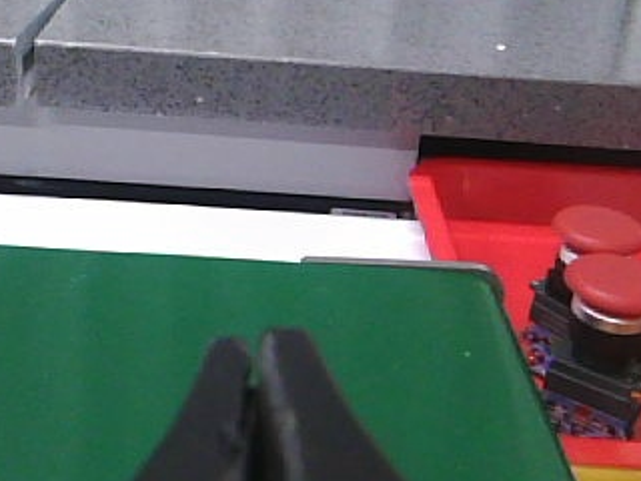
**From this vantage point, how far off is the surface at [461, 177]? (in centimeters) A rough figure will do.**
57 centimeters

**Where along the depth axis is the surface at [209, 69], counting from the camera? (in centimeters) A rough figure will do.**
52 centimeters

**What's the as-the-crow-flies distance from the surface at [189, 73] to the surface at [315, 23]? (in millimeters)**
102 millimeters

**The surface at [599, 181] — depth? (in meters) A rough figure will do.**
0.58 meters

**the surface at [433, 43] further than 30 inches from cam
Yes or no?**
no

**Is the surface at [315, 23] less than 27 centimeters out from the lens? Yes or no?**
no

